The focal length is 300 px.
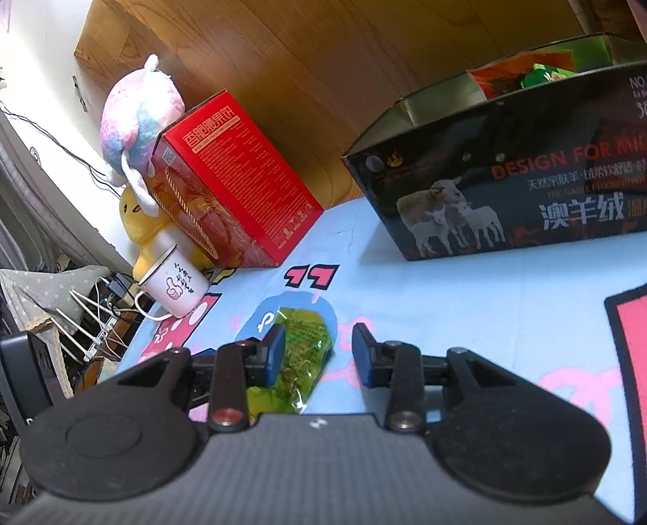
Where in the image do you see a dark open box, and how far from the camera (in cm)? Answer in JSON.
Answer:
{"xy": [506, 194], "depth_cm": 13.0}

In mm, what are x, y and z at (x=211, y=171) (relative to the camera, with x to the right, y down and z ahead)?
(-114, -96, 300)

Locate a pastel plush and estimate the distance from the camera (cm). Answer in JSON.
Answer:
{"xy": [138, 117], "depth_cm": 30.3}

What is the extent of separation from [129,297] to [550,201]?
0.866 metres

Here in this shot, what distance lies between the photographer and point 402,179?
162 millimetres

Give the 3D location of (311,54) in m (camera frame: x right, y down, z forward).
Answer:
(-0.006, -0.218, 0.265)

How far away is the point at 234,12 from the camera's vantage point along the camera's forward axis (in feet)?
0.810

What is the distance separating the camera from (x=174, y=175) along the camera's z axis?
32.3 cm

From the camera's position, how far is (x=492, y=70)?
0.452 feet

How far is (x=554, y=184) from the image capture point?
0.109m

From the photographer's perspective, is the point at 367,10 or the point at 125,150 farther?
the point at 125,150

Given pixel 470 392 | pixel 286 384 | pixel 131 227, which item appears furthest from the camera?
pixel 131 227

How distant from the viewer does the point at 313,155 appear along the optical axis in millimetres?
380

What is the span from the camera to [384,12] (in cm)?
19.8

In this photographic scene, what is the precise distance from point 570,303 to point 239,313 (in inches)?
11.98

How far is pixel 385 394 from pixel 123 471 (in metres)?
0.130

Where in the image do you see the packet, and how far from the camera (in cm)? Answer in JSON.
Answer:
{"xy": [303, 343], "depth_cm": 18.2}

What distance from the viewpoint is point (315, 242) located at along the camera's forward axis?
334 millimetres

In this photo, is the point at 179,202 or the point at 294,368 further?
the point at 179,202

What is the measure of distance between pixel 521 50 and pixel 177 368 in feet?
1.063
